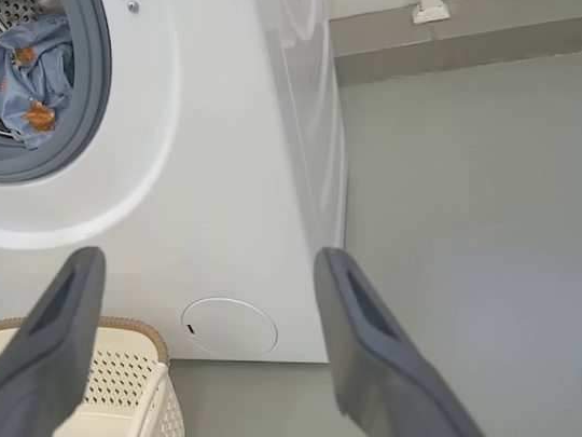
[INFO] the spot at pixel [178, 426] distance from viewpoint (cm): 51
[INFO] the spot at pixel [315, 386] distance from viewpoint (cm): 58
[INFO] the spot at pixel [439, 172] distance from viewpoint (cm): 84
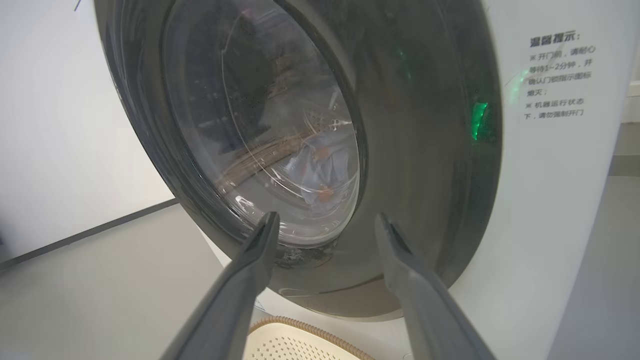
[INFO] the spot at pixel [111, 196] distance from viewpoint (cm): 133
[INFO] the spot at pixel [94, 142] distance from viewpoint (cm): 123
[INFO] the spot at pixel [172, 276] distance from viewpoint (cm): 83
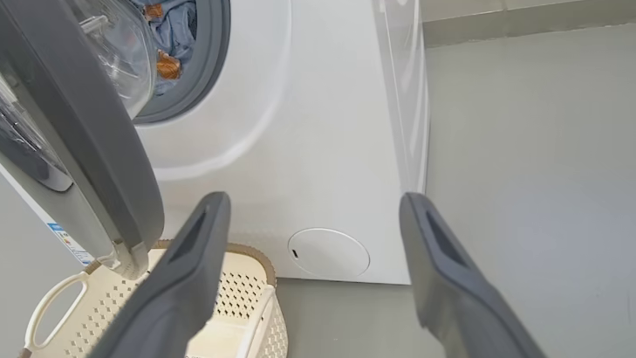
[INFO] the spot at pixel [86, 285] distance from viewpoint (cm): 54
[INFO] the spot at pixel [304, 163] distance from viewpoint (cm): 44
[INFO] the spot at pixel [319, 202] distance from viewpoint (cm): 48
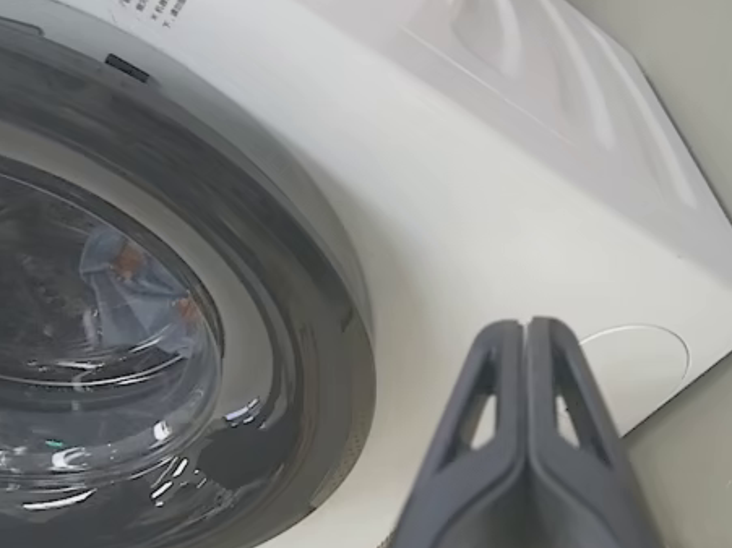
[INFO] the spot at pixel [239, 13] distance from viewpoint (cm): 37
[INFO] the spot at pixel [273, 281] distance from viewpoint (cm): 41
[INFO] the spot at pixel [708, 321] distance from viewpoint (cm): 51
